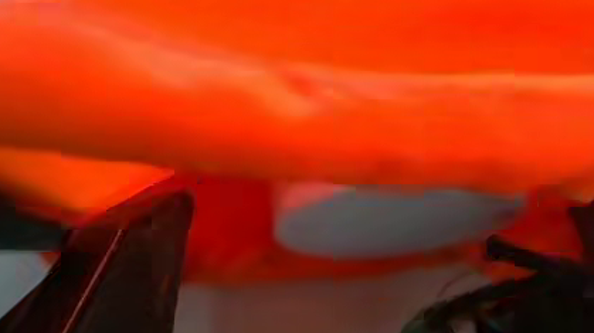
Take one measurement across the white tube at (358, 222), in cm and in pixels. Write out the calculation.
True size ≈ 3.8 cm
Edge pixels: (274, 222), (503, 222)
Size in the image = 503 − 274 = 229 px
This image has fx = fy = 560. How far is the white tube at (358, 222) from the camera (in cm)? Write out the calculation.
Distance from the camera = focal length × true size / size in the image = 560 × 3.8 / 229 = 9.3 cm
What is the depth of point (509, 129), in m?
0.065
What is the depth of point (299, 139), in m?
0.063
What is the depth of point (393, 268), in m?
0.100
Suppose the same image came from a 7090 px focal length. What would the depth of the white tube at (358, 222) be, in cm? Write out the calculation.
Distance from the camera = focal length × true size / size in the image = 7090 × 3.8 / 229 = 117.7 cm
